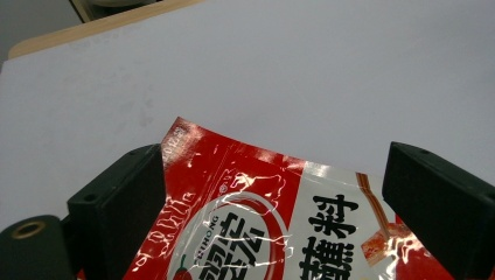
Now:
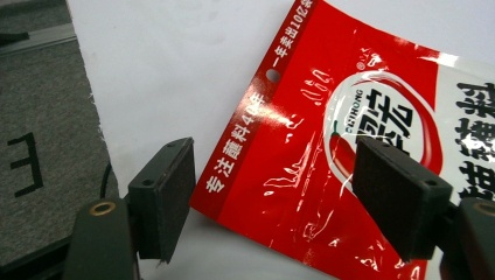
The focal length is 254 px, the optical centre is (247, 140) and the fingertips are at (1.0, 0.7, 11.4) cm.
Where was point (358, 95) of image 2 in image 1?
[214, 222]
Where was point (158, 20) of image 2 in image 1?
[63, 160]
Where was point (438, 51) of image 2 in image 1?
[304, 161]
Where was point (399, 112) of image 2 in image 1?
[250, 237]
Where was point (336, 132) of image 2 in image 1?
[183, 267]
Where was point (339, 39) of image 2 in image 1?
[206, 163]
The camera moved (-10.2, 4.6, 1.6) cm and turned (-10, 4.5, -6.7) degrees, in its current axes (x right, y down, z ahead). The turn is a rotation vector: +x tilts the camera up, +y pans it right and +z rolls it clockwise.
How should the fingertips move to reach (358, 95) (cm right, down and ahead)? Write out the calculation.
In image 1: (214, 222)
Lens distortion: small
Corrected for the turn = (214, 222) rotated by (10, -4.5, 6.7) degrees = (189, 171)
Shift in x = 189 − 358 = -169 px
Pixels from centre = 189 − 247 = -58 px
Depth = (focal length × move right − pixels from centre × move ahead) / shift = (254 × (-10.2) − (-58) × 1.6) / (-169) = (-2590.8 − (-92.8)) / (-169) = -2498 / (-169) = 14.8 cm
Right of the camera = (x − centre x) × depth / focal length = (358 − 247) × 14.8 / 254 = 6.5 cm
Down from the camera = (y − centre y) × depth / focal length = (95 − 140) × 14.8 / 254 = -2.6 cm
From the fingertips = (right, down, depth) − fingertips = (6.5, -2.6, 14.8) − (1.0, 0.7, 11.4) = (5.5, -3.3, 3.4) cm
Is that point where the fingertips would close? no
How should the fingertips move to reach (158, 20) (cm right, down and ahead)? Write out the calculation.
In image 1: (63, 160)
Lens distortion: small
Corrected for the turn = (63, 160) rotated by (10, -4.5, 6.7) degrees = (30, 91)
Shift in x = 30 − 158 = -128 px
Pixels from centre = 30 − 247 = -217 px
Depth = (focal length × move right − pixels from centre × move ahead) / shift = (254 × (-10.2) − (-217) × 1.6) / (-128) = (-2590.8 − (-347.2)) / (-128) = -2243.6 / (-128) = 17.5 cm
Right of the camera = (x − centre x) × depth / focal length = (158 − 247) × 17.5 / 254 = -6.1 cm
Down from the camera = (y − centre y) × depth / focal length = (20 − 140) × 17.5 / 254 = -8.3 cm
From the fingertips = (right, down, depth) − fingertips = (-6.1, -8.3, 17.5) − (1.0, 0.7, 11.4) = (-7.1, -9.0, 6.1) cm
Is that point where the fingertips would close? no
